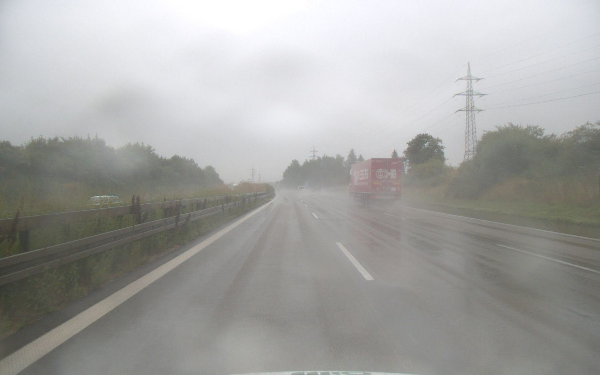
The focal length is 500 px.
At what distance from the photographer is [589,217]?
25829 mm

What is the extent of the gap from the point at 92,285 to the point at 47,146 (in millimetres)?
69030

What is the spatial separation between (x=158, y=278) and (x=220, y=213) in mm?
15018

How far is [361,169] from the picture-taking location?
42716mm

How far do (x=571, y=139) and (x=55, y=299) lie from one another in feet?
121

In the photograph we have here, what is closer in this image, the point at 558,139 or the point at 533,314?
the point at 533,314

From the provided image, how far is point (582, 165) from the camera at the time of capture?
32.5 m

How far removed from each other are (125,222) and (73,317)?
4.80 metres

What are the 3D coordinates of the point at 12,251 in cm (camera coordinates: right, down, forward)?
(-372, 81, 642)

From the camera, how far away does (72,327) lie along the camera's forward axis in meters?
5.57

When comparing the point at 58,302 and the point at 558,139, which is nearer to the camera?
the point at 58,302

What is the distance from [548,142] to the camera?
40.6 metres

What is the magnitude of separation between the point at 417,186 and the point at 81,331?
3888 cm

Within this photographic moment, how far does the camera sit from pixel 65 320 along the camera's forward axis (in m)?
6.20

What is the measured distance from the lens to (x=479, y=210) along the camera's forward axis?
3665cm

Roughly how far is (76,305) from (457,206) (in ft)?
126

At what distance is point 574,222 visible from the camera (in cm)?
2449

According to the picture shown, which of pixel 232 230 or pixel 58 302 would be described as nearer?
pixel 58 302

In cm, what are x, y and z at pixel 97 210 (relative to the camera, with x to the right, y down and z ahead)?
(-402, 47, 976)

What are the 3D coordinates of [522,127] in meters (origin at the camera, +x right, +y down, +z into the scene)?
(20.96, -5.25, 48.72)

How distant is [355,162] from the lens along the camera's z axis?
42846 mm

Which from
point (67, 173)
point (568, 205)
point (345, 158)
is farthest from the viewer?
point (67, 173)

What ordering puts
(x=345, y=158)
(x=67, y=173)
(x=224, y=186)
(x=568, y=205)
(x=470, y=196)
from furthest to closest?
(x=67, y=173), (x=470, y=196), (x=345, y=158), (x=224, y=186), (x=568, y=205)
